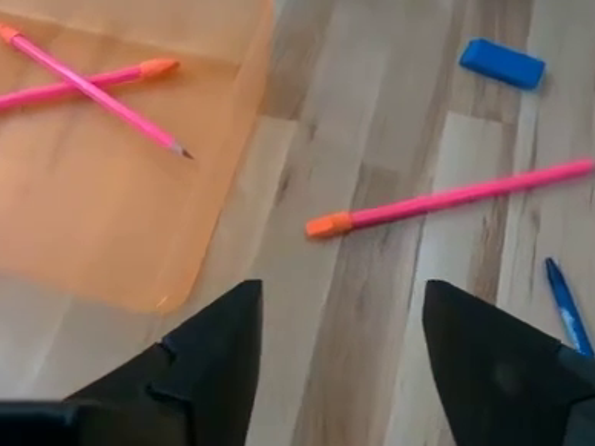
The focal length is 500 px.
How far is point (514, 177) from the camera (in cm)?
28.3
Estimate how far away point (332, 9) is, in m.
0.337
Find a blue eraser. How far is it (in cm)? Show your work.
Pixel: (503, 63)
Opposite edges: (465, 50), (539, 77)
Apparent size = sqrt((539 - 465)**2 + (77 - 50)**2) = 79 px
Physical size ~ 4.9 cm
Distance = focal length * physical size / apparent size = 500 * 4.9 / 79 = 31.0 cm
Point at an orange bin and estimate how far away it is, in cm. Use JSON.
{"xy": [39, 190], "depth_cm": 29.0}
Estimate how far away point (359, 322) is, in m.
0.259
